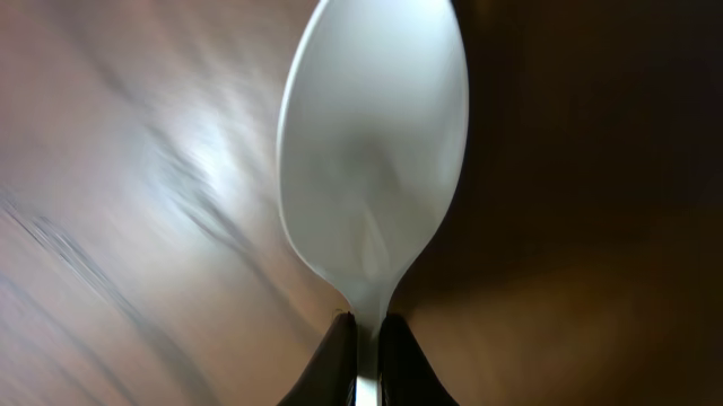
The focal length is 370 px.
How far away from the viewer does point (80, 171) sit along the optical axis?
0.287ft

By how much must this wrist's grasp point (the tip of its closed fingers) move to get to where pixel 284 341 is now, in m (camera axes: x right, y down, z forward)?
(-0.024, 0.009, 0.019)

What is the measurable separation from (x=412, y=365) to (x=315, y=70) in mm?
61

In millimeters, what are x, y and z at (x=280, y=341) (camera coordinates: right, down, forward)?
(-26, 43, 115)

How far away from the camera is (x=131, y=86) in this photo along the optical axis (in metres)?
0.079

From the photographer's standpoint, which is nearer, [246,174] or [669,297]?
[246,174]

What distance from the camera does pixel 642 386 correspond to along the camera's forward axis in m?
0.128

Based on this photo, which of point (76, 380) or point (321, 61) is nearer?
point (321, 61)

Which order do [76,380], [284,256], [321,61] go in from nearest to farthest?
[321,61] < [284,256] < [76,380]

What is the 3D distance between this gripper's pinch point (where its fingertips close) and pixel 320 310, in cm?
1.8

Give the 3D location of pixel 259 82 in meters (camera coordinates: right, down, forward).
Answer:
(-0.022, -0.026, 0.078)

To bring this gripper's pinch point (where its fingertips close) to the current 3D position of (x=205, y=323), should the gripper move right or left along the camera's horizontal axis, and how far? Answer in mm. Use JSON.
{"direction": "left", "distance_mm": 47}

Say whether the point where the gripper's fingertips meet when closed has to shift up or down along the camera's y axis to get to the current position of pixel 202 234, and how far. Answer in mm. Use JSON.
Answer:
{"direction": "up", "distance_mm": 26}

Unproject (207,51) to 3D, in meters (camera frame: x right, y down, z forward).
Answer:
(-0.033, -0.032, 0.075)

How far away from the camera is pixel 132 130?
83 millimetres

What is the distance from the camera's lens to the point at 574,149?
0.286 feet

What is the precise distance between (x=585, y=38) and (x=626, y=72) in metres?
0.013

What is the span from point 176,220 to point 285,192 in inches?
1.19

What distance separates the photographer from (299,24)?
7.4 centimetres

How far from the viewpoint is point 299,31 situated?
0.243 ft

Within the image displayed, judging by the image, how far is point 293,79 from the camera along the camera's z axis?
7.8cm

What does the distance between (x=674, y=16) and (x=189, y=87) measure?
0.103 metres

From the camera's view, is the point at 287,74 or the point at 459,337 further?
the point at 459,337

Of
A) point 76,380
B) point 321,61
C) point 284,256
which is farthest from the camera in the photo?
point 76,380

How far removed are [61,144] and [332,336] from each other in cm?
7.6

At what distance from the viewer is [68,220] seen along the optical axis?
3.67 inches
